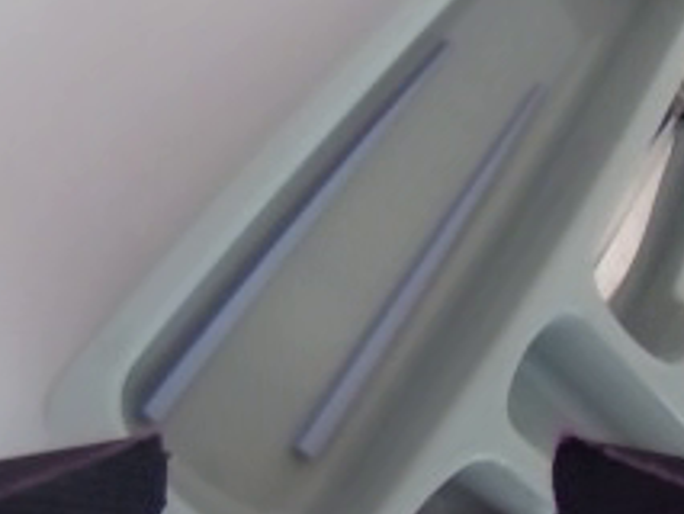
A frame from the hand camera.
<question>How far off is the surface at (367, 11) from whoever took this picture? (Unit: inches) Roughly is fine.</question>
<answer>10</answer>
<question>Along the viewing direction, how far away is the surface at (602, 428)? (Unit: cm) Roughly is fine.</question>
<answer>24</answer>
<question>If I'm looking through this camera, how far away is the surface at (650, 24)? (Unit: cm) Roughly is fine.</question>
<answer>29</answer>
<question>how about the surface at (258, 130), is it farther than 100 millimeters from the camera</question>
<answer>Yes.</answer>
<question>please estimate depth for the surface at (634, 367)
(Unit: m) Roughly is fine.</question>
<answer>0.21</answer>
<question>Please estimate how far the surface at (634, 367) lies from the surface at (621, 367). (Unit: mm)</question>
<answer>4</answer>
